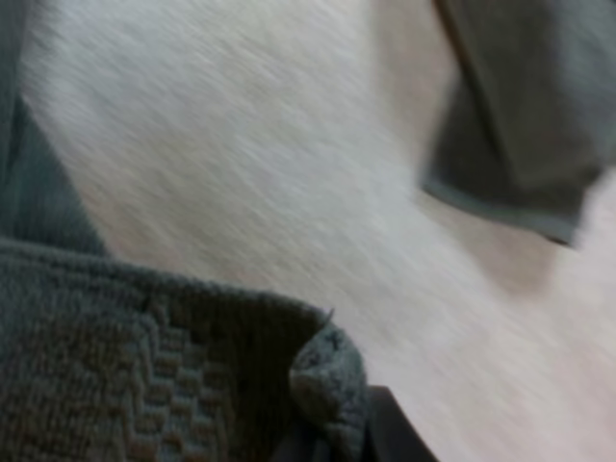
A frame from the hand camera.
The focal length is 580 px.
Query: Find the distance between the spot at (478, 426) and the camera.
Options: 28 in | 18 in | 45 in
Result: 18 in
Query: Can you estimate how far the spot at (425, 420) is from the spot at (10, 84)?
Options: 33 in | 51 in | 13 in | 21 in
Result: 13 in
Query: Could you work out the distance between the spot at (540, 314) and the spot at (215, 43)?
Options: 23 in | 41 in | 74 in | 13 in
Result: 13 in
